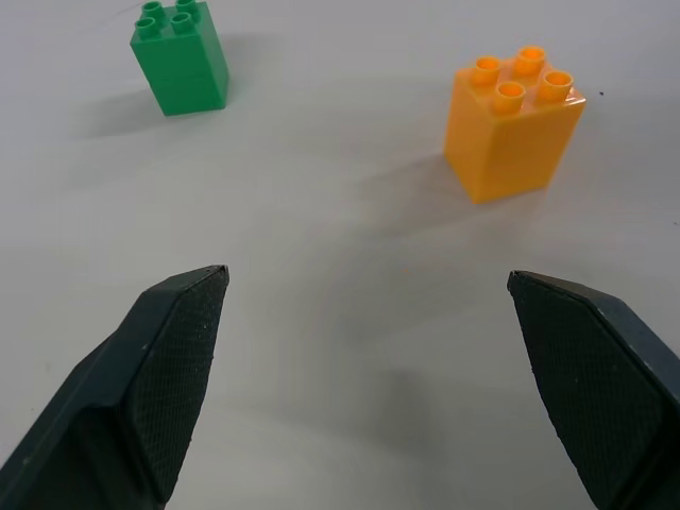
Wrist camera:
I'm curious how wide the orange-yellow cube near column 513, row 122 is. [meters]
about 0.053 meters
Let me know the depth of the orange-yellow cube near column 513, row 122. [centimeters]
about 14.2 centimeters
